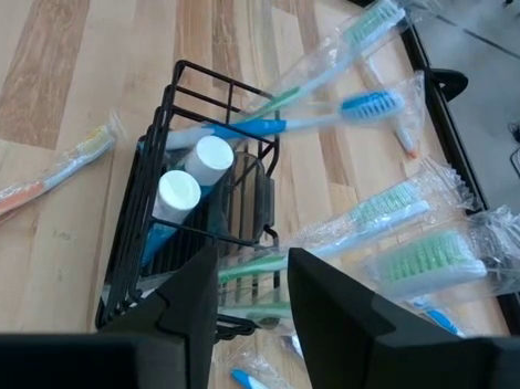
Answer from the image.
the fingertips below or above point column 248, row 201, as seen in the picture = below
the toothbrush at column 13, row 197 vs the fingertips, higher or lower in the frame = higher
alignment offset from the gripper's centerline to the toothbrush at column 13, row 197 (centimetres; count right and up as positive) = -15.0, -2.7
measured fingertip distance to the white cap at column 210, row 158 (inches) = 3.9
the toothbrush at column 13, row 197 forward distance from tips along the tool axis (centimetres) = 13.0
